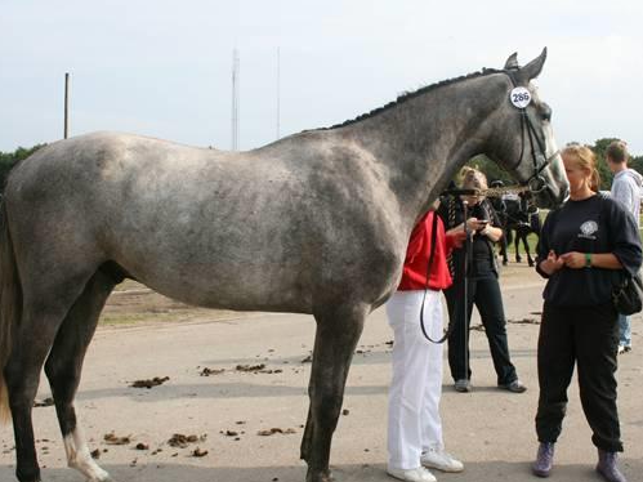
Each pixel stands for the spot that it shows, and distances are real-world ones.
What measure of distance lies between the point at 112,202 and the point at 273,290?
103 cm

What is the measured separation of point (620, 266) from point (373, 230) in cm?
167

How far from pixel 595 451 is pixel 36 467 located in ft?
12.4

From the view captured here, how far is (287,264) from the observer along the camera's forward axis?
369cm

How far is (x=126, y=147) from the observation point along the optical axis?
3.93 meters

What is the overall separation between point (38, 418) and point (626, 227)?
4770 mm

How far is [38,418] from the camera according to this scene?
5.57 metres

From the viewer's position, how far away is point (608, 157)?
753 centimetres

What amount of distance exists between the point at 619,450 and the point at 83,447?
340 centimetres

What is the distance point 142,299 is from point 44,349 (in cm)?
918

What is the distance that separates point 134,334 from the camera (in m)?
9.32

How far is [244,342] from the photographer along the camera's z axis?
29.0ft

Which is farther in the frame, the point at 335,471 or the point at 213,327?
the point at 213,327

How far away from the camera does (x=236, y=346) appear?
28.2 ft

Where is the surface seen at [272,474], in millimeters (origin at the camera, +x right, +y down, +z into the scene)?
(-325, 1560, 4440)

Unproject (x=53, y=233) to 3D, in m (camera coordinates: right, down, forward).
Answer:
(-1.51, -0.04, 3.80)

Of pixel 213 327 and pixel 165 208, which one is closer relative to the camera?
pixel 165 208

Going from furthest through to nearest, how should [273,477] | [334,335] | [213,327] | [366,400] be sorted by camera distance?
[213,327]
[366,400]
[273,477]
[334,335]

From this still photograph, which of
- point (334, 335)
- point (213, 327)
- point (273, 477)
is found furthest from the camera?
point (213, 327)

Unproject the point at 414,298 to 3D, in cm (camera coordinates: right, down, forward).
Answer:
(62, 39, 446)

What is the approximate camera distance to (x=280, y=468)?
4.55 meters

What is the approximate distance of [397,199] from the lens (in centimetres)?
395

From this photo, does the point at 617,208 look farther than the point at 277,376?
No
